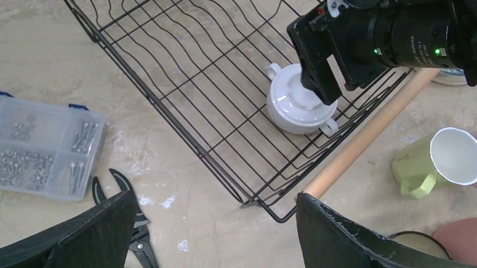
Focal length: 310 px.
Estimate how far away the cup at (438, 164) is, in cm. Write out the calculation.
True span: about 7.0 cm
Endpoints: (427, 136), (446, 184)
Span in pixels = sqrt((446 - 427)^2 + (184 - 136)^2) = 52 px
Distance = focal length * true span / span in pixels = 310 * 7.0 / 52 = 41.7 cm
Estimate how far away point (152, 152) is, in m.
0.503
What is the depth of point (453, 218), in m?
0.522
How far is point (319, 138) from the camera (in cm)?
53.2
